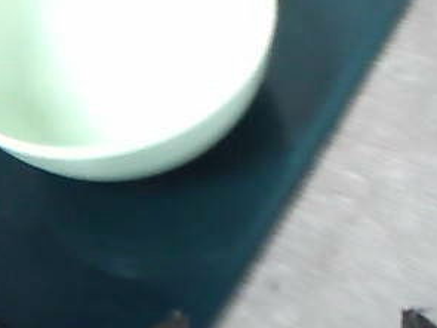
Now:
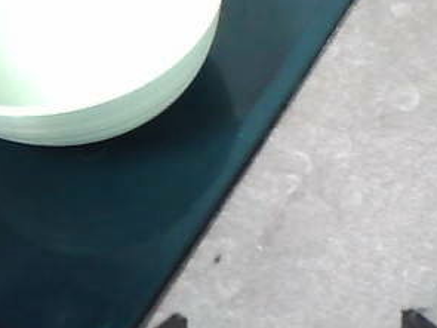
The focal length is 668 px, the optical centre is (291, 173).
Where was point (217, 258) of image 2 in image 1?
[275, 286]
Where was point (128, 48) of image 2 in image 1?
[179, 75]
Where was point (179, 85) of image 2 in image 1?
[236, 114]
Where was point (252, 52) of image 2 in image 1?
[301, 73]
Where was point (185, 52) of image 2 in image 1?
[240, 85]
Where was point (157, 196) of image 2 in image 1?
[213, 224]
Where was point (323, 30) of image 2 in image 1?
[373, 47]
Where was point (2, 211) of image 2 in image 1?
[65, 243]
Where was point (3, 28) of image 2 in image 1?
[59, 64]
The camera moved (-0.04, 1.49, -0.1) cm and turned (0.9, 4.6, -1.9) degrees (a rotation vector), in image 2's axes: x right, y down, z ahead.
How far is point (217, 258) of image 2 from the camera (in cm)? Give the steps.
Match in image 1: (275, 286)
Lens distortion: small
Without the rotation = (275, 286) rotated by (-0.9, -4.6, 1.9) degrees = (217, 296)
Shift in y = 296 - 258 = 38 px
Pixels from centre = 296 - 173 = 123 px
Depth = (focal length * move down - pixels from centre * move ahead) / shift = (668 * 1.49 - 123 * (-0.1)) / 38 = (995.32 - (-12.3)) / 38 = 1007.62 / 38 = 26.5 cm
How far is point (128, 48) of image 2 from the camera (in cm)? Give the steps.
Match in image 1: (179, 75)
Lens distortion: small
Without the rotation = (179, 75) rotated by (-0.9, -4.6, 1.9) degrees = (127, 80)
Shift in y = 80 - 48 = 32 px
Pixels from centre = 80 - 173 = -93 px
Depth = (focal length * move down - pixels from centre * move ahead) / shift = (668 * 1.49 - (-93) * (-0.1)) / 32 = (995.32 - 9.3) / 32 = 986.02 / 32 = 30.8 cm
